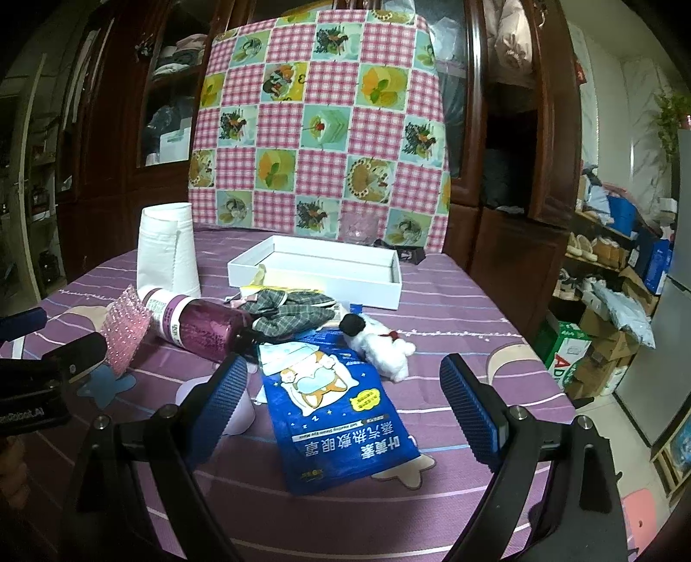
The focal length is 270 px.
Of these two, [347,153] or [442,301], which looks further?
[347,153]

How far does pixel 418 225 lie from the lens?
26.81 inches

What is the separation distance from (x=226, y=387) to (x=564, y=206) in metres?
0.884

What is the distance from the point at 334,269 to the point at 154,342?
0.344 m

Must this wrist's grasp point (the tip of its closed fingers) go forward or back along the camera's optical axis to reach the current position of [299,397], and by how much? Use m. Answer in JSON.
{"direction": "forward", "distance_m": 0.058}

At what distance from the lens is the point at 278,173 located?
644mm

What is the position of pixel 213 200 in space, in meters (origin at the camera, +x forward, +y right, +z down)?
(0.693, -0.383, -0.251)

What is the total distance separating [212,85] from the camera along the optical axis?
0.535 m

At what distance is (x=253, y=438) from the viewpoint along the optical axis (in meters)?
0.167

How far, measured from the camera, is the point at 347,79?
1.624ft

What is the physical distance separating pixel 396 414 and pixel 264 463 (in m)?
0.109

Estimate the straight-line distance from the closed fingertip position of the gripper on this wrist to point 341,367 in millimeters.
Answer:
94

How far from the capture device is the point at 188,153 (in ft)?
2.186

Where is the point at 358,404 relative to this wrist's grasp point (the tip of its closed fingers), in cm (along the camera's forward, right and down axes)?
(6.4, 1.2, 5.7)

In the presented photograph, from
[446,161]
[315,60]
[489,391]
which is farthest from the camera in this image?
[446,161]

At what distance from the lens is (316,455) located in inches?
6.05

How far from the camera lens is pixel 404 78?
468 millimetres

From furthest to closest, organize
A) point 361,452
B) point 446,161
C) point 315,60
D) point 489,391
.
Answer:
point 446,161 > point 315,60 > point 361,452 > point 489,391

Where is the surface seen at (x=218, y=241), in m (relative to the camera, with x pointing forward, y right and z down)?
(0.627, -0.319, -0.112)

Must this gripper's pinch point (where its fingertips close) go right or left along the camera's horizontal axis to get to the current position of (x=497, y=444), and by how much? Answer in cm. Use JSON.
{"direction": "right", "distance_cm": 4.5}

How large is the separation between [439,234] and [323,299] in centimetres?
51.2

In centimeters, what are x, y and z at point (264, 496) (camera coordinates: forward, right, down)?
(12.5, -5.0, 13.5)

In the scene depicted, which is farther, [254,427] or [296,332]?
[296,332]

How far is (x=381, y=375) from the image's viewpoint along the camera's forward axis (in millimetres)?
229

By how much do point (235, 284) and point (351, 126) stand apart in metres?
0.451

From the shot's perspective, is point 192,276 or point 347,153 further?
point 347,153

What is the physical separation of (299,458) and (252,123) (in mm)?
724
